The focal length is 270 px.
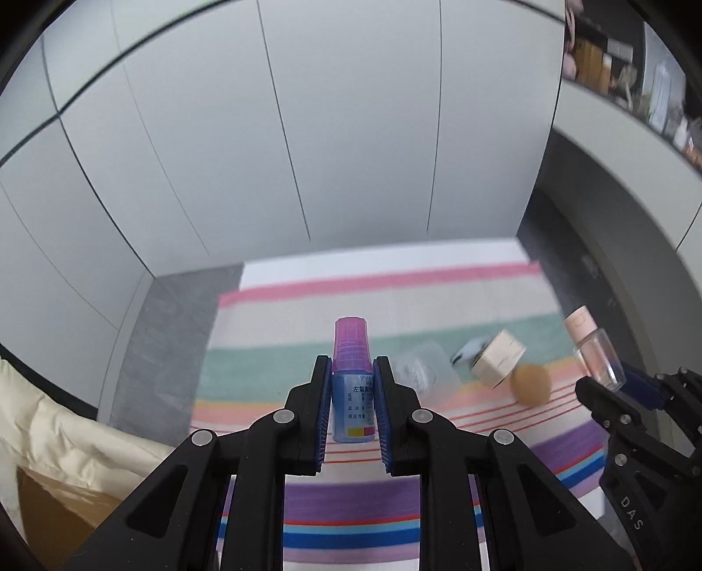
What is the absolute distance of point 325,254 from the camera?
0.482 metres

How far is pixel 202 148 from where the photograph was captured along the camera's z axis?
2.263 ft

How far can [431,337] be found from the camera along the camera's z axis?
36.8 cm

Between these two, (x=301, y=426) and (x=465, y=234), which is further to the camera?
(x=465, y=234)

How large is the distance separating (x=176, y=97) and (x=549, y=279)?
157.4 cm

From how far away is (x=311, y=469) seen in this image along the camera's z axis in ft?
0.223

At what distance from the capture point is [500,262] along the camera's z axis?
17.30 inches

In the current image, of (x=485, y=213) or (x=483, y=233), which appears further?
(x=483, y=233)

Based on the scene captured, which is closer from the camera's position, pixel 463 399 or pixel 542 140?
pixel 463 399

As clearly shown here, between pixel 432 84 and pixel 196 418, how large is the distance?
94.0 cm

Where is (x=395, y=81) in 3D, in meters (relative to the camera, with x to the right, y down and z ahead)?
(0.130, -0.603, 0.568)

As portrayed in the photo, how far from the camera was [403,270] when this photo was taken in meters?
0.445

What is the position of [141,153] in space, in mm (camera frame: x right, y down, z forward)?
(-740, -513, 645)

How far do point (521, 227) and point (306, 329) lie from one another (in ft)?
4.222

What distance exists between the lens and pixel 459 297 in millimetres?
404

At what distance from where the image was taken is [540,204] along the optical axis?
1.274 meters

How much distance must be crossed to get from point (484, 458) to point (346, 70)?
821 millimetres

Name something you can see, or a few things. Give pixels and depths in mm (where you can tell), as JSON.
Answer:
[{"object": "cream box", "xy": [498, 358], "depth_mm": 286}, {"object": "cardboard box", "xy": [57, 501]}, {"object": "striped cloth", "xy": [395, 303], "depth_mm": 408}, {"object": "purple cap", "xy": [352, 345], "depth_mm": 123}, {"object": "tan sponge", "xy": [532, 384], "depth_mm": 295}]
